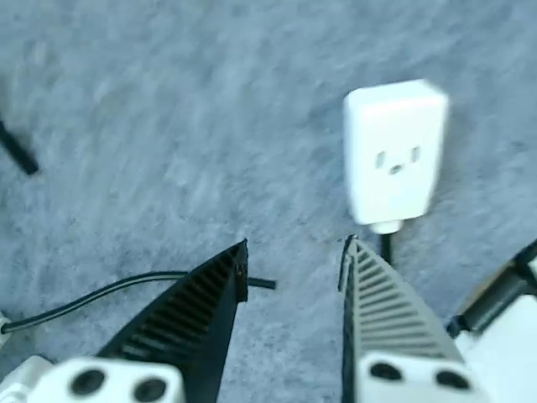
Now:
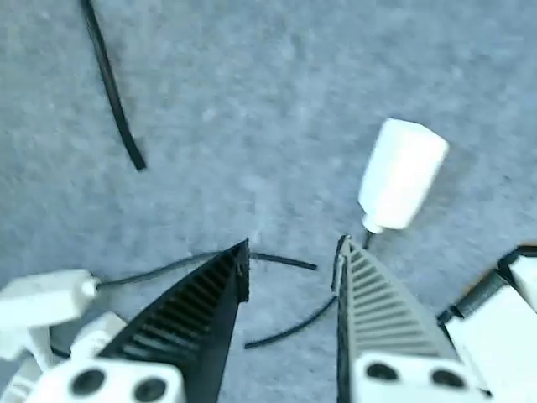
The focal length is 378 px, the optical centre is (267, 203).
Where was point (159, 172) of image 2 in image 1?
[57, 174]
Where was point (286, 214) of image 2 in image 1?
[233, 217]
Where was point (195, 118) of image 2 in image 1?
[89, 98]
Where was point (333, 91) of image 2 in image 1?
[270, 43]
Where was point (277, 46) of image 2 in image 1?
out of view
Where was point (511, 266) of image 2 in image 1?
[530, 263]
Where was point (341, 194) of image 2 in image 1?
[300, 185]
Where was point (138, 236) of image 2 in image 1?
[48, 260]
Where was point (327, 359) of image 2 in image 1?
[310, 391]
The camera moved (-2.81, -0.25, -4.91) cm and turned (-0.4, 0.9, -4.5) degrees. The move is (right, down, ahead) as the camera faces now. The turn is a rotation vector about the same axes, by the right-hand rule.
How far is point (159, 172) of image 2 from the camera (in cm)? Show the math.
In image 1: (57, 174)
Lens distortion: small
With the camera's turn undone = (57, 174) rotated by (0.4, -0.9, 4.5) degrees = (52, 154)
Disparity in x = 52 - 159 = -107 px
Pixels from centre = 52 - 267 = -215 px
Depth = (focal length * move right - pixels from centre * move ahead) / disparity = (378 * (-2.81) - (-215) * (-4.91)) / (-107) = (-1062.18 - 1055.65) / (-107) = -2117.83 / (-107) = 19.8 cm
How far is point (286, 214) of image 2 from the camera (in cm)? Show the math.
In image 1: (233, 217)
Lens distortion: small
With the camera's turn undone = (233, 217) rotated by (0.4, -0.9, 4.5) degrees = (226, 211)
Disparity in x = 226 - 286 = -60 px
Pixels from centre = 226 - 267 = -41 px
Depth = (focal length * move right - pixels from centre * move ahead) / disparity = (378 * (-2.81) - (-41) * (-4.91)) / (-60) = (-1062.18 - 201.31) / (-60) = -1263.49 / (-60) = 21.1 cm
